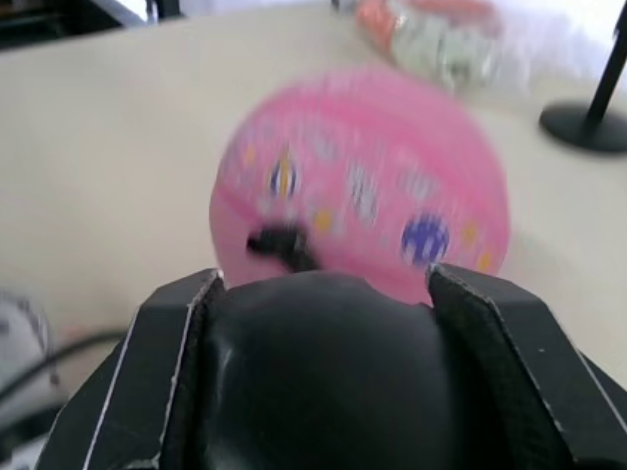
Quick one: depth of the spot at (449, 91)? 65.9 centimeters.
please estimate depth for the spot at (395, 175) 27.9 centimeters.
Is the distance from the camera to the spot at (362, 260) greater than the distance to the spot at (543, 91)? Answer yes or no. No.
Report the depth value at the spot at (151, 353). 6.7 centimeters.
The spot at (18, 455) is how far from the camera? 22.2 centimeters.
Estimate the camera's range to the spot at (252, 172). 29.7 centimeters.
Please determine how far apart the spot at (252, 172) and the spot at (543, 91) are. 49.6 centimeters.
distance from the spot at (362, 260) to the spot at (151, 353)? 21.5 centimeters.
